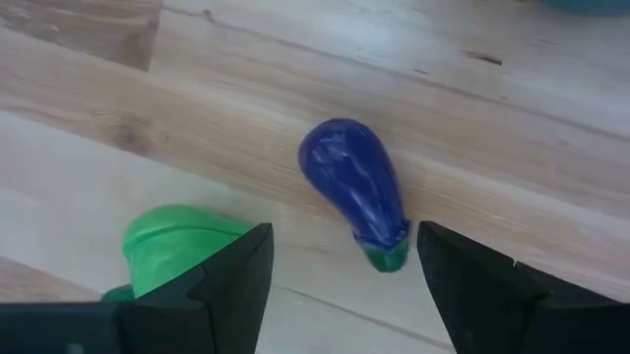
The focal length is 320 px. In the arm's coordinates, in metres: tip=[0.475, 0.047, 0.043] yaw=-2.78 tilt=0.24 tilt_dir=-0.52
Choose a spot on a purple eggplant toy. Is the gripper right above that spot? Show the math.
Purple eggplant toy: at (346, 167)
Going straight down, the gripper lands at: (350, 214)
Offset right in the picture ≈ -0.001 m
Offset up in the picture ≈ 0.019 m
Picture right, in the arm's axes = (cos(yaw), sin(yaw)) = (cos(-2.78), sin(-2.78)) = (-0.935, -0.354)
Picture up, in the arm's axes = (-sin(yaw), cos(yaw)) = (0.354, -0.935)
Move = offset right × picture right + offset up × picture up = -0.001 × (-0.935, -0.354) + 0.019 × (0.354, -0.935) = (0.008, -0.017) m
New position = tip + move = (0.475, 0.047) + (0.008, -0.017) = (0.483, 0.030) m
Distance to move = √(0.008² + (-0.017)²) = 0.019 m
Lined up (within 0.02 m)? 0.019 < 0.02, so yes
